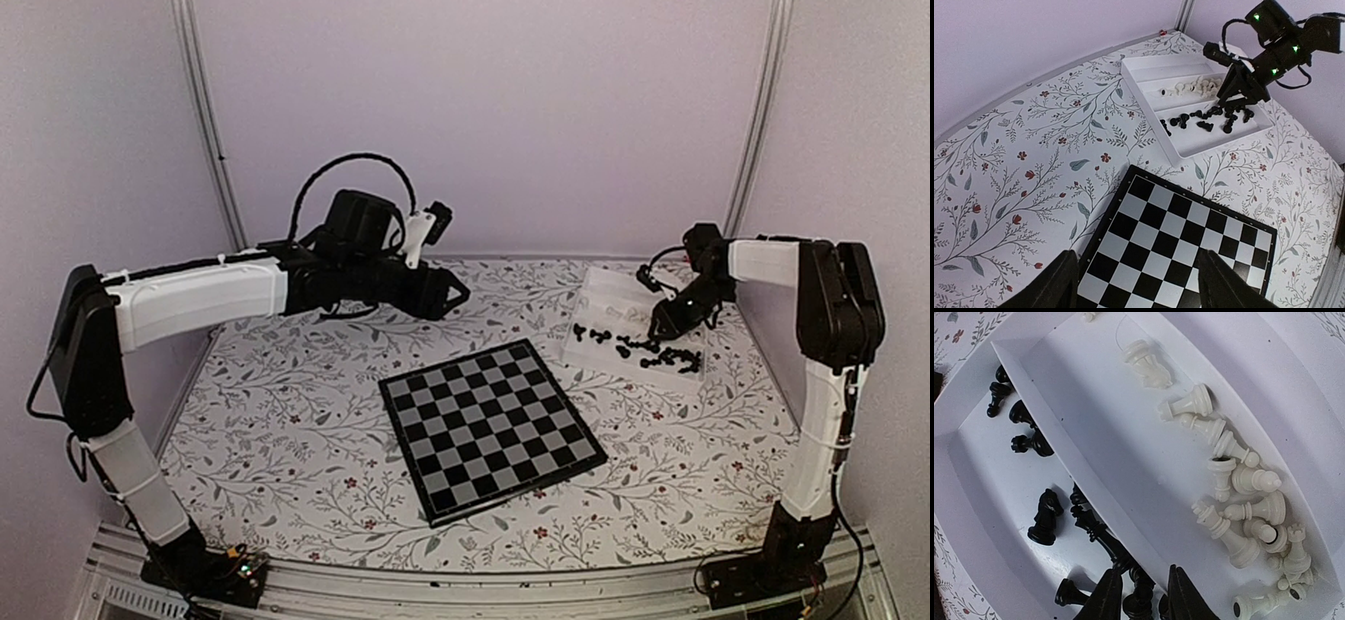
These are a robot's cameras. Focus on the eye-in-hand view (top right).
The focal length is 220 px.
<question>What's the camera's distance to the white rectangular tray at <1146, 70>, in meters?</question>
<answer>Around 0.487 m.</answer>
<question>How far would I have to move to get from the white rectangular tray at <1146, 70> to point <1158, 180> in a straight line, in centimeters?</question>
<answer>approx 28.0 cm</answer>
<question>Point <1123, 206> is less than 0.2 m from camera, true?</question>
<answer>No.</answer>
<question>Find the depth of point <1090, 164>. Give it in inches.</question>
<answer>The camera is 13.5 in from point <1090, 164>.</answer>
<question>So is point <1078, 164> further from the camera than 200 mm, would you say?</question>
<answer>Yes.</answer>
